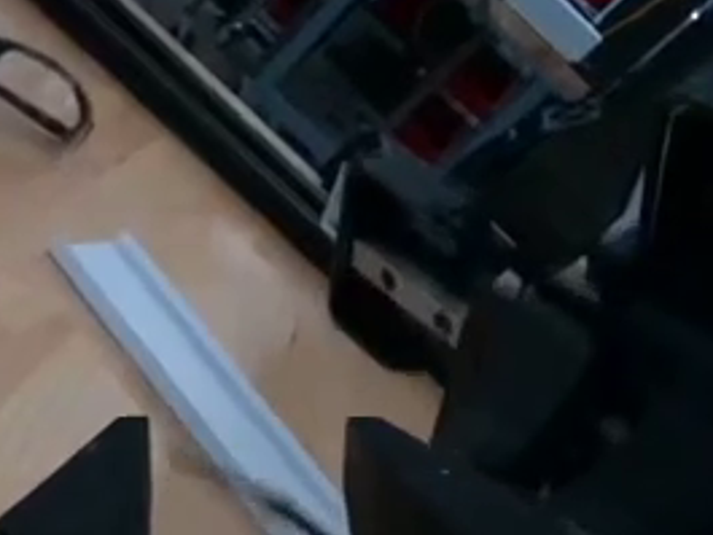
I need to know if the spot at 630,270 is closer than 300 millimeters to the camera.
yes
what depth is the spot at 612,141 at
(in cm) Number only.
53.7
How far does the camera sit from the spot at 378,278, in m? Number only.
0.248
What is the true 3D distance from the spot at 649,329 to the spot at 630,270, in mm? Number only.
15
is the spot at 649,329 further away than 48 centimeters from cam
no
